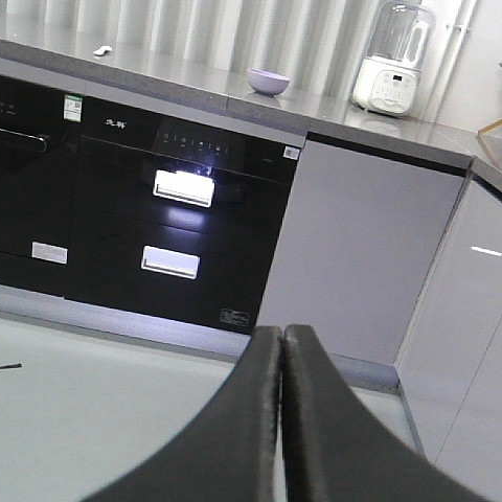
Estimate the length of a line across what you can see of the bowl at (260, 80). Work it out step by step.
Physical size: about 11.5 cm
Opposite edges: (247, 77), (284, 88)
Size in pixels = sqrt((284 - 247)^2 + (88 - 77)^2) = 39 px
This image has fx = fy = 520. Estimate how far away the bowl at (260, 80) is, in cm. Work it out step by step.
Depth = focal length * physical size / size in pixels = 520 * 11.5 / 39 = 153.3 cm
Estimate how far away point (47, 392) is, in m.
1.41
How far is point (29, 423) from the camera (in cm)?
129.6
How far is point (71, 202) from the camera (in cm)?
150.5
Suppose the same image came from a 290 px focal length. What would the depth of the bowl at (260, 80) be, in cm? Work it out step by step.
Depth = focal length * physical size / size in pixels = 290 * 11.5 / 39 = 85.5 cm
